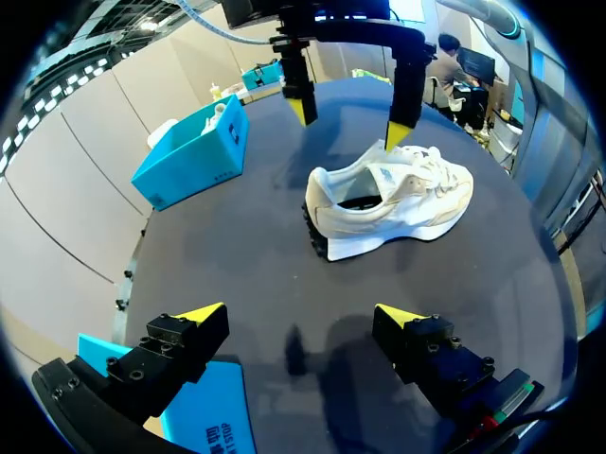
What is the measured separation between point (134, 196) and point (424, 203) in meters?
2.42

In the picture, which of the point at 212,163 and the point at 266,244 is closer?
the point at 266,244

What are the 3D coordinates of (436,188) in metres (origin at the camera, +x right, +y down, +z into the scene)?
(0.178, -0.057, 0.215)

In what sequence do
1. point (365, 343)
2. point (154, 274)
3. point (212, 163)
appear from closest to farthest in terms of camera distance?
1. point (365, 343)
2. point (154, 274)
3. point (212, 163)

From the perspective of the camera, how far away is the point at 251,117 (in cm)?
70.2

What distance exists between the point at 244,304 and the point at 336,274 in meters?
0.14

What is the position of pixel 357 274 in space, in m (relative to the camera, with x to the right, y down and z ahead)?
(0.077, 0.058, 0.260)

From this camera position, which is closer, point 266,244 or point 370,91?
point 266,244

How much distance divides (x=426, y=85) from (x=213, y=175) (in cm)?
202.7

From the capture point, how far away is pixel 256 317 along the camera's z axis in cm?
26.0

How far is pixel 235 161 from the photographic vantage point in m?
0.44

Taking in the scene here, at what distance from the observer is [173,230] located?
1.378 ft

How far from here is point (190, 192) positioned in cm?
47.1

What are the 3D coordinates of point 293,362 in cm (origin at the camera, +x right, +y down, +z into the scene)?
(-1.0, 16.5, 21.3)

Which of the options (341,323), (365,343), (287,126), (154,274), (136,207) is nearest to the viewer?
(365,343)

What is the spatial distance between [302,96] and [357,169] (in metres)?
0.13

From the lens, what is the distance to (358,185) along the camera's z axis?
270 mm

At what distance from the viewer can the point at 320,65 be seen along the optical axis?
1656 millimetres

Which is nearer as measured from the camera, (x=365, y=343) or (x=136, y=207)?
(x=365, y=343)

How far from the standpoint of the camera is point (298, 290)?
26.8cm

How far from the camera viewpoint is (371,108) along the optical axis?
0.53m

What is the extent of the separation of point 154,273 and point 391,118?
1.629 ft

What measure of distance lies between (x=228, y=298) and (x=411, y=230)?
287mm
